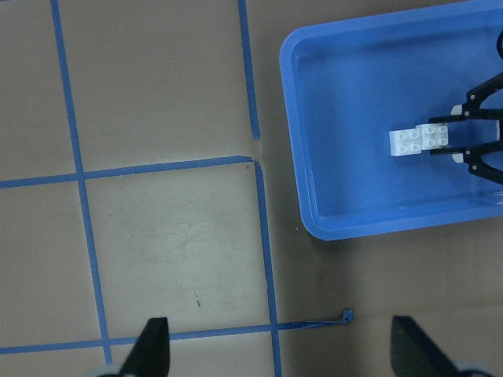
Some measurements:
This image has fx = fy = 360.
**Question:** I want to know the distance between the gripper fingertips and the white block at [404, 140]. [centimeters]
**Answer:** Looks like 36.9 cm.

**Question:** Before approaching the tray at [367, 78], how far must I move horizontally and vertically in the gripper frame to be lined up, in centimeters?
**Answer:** Go 13.2 cm right and 16.6 cm up.

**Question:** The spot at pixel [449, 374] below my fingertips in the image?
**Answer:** Yes.

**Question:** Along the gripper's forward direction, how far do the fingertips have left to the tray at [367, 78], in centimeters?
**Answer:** Still 33.2 cm.

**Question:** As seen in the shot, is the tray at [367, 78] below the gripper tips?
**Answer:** No.

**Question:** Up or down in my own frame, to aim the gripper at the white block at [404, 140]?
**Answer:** Shift up.

